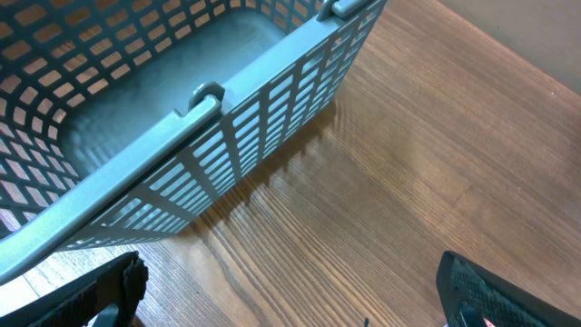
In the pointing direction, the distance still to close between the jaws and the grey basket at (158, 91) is 14.5 in.
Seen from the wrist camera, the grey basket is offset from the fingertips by 7.8 in to the left.
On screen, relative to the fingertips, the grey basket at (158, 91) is higher.
